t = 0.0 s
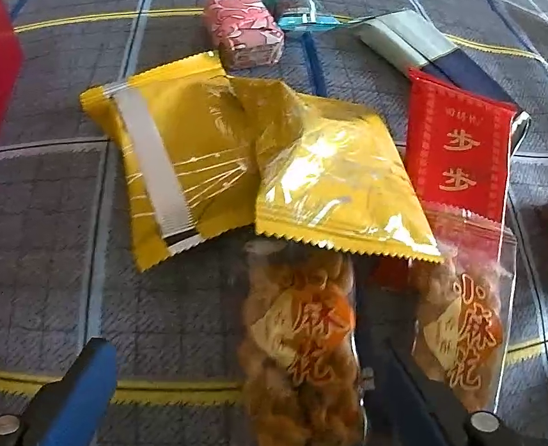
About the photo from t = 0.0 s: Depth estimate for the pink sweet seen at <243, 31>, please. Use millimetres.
184 mm.
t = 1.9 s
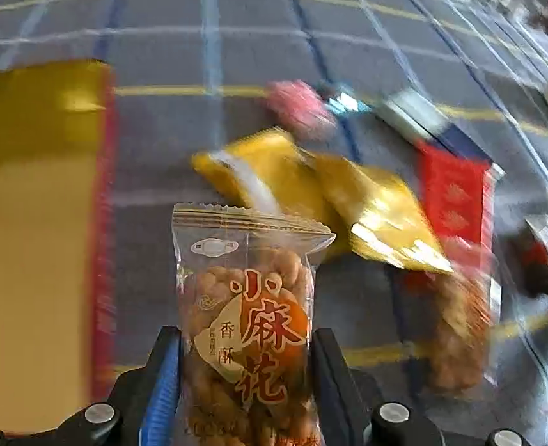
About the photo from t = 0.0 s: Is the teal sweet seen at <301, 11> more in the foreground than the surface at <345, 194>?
No.
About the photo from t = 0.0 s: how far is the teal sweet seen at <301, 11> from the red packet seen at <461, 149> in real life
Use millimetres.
113 mm.
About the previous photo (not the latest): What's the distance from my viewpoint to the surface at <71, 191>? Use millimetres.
156 mm.
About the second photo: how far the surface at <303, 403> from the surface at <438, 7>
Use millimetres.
649 mm.
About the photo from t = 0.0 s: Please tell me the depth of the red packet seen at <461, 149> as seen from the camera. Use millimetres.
162 mm.
